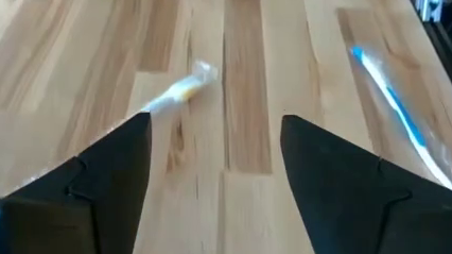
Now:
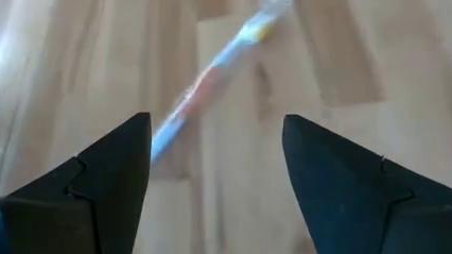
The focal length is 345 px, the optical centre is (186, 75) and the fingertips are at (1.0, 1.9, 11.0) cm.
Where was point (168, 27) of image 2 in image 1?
[110, 69]
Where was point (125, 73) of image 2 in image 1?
[60, 103]
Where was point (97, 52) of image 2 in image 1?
[38, 77]
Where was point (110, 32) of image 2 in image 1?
[56, 62]
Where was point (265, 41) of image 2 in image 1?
[189, 102]
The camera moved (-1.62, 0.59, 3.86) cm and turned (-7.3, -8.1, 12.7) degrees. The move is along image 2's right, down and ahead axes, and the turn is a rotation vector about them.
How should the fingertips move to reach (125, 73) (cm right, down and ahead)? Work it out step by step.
Match in image 1: (60, 103)
Lens distortion: small
Corrected for the turn = (60, 103) rotated by (7.3, 8.1, -12.7) degrees = (117, 80)
Parallax in x = 117 - 125 = -8 px, too small to triangulate
Depth ~ 31.1 cm
Right of the camera = (x - centre x) * depth / focal length = (125 - 186) * 31.1 / 345 = -5.5 cm
Down from the camera = (y - centre y) * depth / focal length = (73 - 75) * 31.1 / 345 = -0.2 cm
From the fingertips = (right, down, depth) - fingertips = (-5.5, -0.2, 31.1) - (1.0, 1.9, 11.0) = (-6.5, -2.1, 20.1) cm
Would the fingertips close on that exact spot? no
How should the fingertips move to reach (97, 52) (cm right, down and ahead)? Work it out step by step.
Match in image 1: (38, 77)
Lens distortion: small
Corrected for the turn = (38, 77) rotated by (7.3, 8.1, -12.7) degrees = (91, 60)
Parallax in y = 60 - 52 = 8 px, too small to triangulate
Depth ~ 33.4 cm
Right of the camera = (x - centre x) * depth / focal length = (97 - 186) * 33.4 / 345 = -8.6 cm
Down from the camera = (y - centre y) * depth / focal length = (52 - 75) * 33.4 / 345 = -2.2 cm
From the fingertips = (right, down, depth) - fingertips = (-8.6, -2.2, 33.4) - (1.0, 1.9, 11.0) = (-9.6, -4.1, 22.4) cm
Would the fingertips close on that exact spot? no
